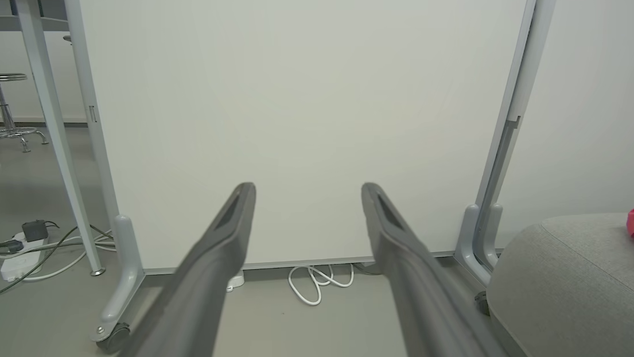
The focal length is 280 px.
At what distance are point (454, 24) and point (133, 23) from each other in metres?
0.690

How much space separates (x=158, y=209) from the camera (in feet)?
2.304

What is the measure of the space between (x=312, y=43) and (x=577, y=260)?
0.640 metres

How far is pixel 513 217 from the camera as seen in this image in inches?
34.20

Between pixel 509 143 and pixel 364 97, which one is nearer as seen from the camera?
pixel 364 97

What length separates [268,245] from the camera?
2.577 feet

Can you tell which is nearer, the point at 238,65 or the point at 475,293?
the point at 238,65

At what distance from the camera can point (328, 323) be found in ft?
2.357

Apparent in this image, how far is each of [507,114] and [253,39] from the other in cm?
67.3

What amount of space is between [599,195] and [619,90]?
1.121ft

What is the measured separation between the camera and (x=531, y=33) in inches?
26.03

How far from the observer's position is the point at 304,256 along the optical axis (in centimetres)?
81.6

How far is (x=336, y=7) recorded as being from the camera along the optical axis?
582 millimetres

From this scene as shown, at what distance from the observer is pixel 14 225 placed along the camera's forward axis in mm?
1060

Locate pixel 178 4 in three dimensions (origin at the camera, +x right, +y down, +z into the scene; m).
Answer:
(-0.276, -0.348, 0.542)

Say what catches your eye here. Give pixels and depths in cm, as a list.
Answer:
- seat (576, 294): 43.7 cm

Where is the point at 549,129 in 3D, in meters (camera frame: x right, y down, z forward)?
(0.651, -0.137, 0.761)
